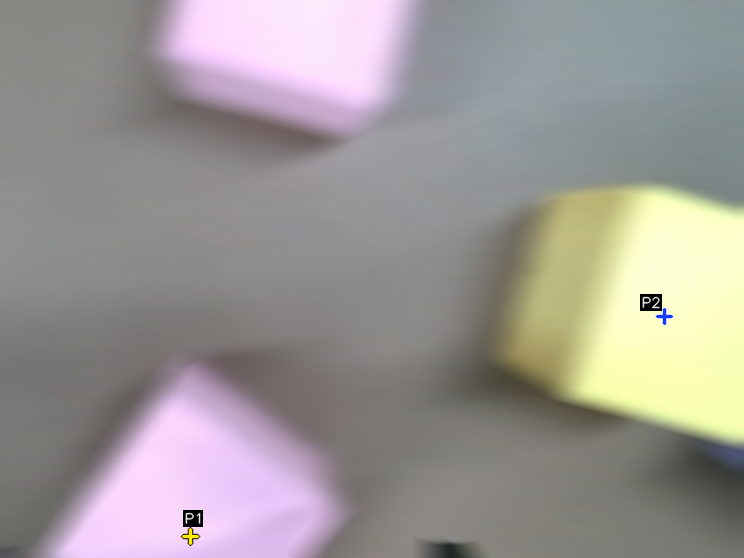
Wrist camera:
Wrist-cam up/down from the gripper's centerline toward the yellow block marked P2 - up
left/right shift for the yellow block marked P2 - right: 12 cm
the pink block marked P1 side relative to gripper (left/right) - left
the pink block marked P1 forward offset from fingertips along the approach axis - 4 cm
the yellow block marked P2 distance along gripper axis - 4 cm
